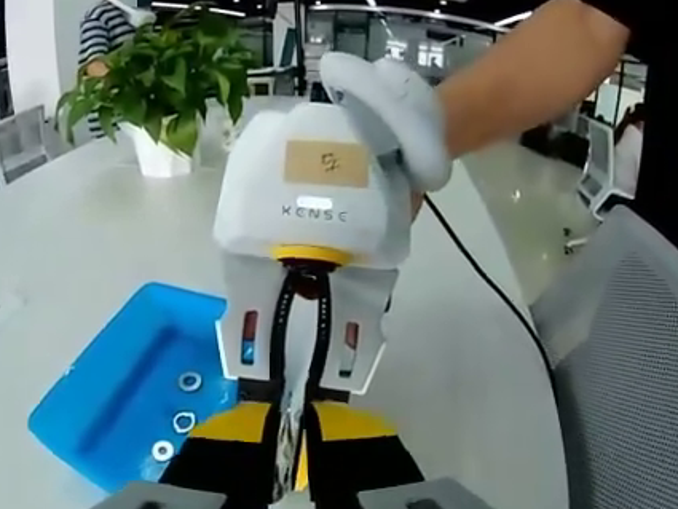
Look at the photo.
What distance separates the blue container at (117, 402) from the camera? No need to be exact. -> 20 centimetres
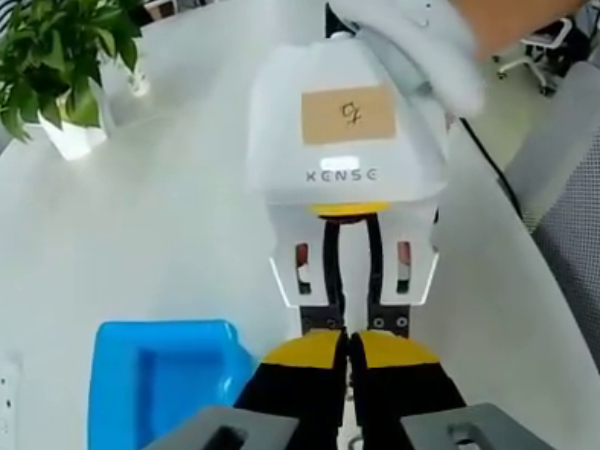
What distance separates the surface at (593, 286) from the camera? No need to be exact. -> 20 centimetres
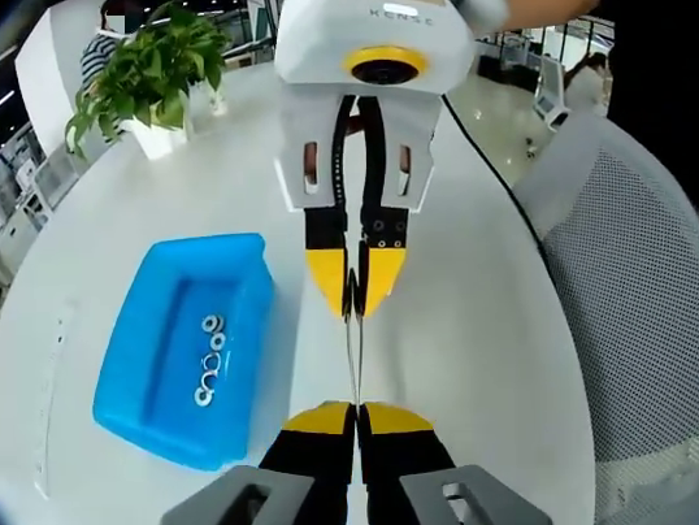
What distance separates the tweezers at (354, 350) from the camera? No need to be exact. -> 19 centimetres
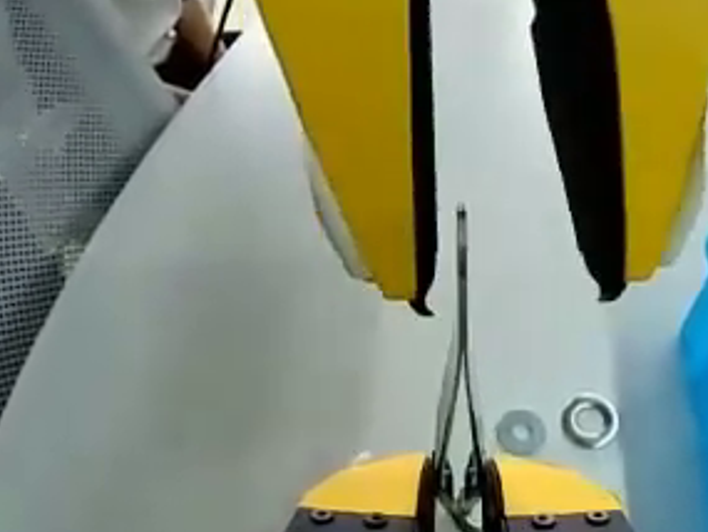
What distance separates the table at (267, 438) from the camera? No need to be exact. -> 17 centimetres
